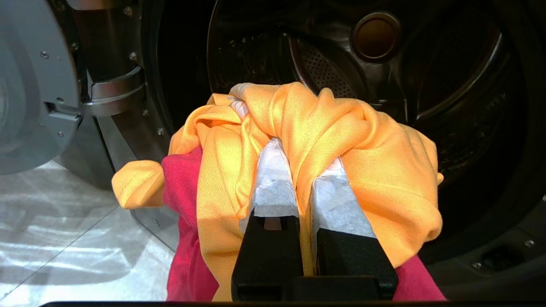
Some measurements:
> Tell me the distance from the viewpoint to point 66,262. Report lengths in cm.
67.2 cm
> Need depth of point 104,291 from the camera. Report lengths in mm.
654 mm
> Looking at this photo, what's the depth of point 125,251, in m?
0.717 m
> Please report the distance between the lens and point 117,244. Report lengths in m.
0.722 m
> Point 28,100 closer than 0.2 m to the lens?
no
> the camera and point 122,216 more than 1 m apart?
no
